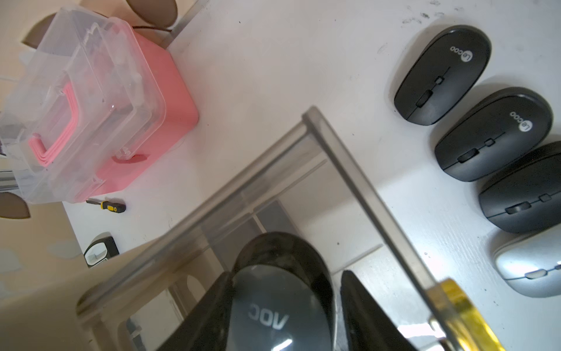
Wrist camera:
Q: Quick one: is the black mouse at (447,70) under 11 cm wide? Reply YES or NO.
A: YES
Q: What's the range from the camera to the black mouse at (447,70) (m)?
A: 0.193 m
